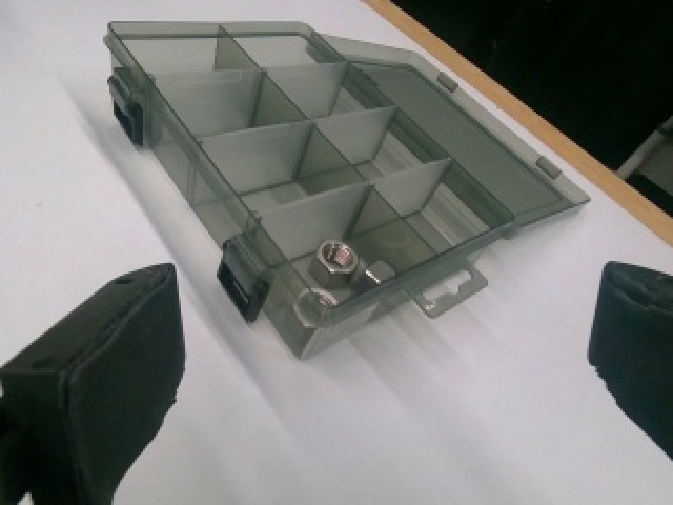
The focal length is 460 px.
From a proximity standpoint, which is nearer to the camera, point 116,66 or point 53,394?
point 53,394

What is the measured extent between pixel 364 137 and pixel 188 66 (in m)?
0.114

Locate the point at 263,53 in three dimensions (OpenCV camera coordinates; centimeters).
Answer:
(-4.7, -13.0, 29.8)

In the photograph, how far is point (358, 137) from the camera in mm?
268

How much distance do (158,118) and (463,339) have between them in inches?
7.15

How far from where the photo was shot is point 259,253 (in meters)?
0.176

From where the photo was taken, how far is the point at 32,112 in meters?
0.235

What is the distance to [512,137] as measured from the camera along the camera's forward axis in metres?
0.362

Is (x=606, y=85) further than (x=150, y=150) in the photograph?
Yes

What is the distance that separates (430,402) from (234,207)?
4.60 inches

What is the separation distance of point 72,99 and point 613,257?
14.00 inches

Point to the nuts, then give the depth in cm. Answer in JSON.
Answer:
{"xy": [337, 257], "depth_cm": 22.4}

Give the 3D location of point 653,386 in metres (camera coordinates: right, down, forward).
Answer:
(0.052, 0.022, 0.073)

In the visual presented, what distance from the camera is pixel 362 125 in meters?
0.261

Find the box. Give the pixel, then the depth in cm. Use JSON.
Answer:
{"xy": [247, 148], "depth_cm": 21.8}

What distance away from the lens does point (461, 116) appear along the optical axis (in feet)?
1.202

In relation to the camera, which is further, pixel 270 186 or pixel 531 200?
pixel 531 200

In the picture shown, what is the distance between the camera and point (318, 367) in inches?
7.54

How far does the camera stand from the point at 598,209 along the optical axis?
13.85 inches
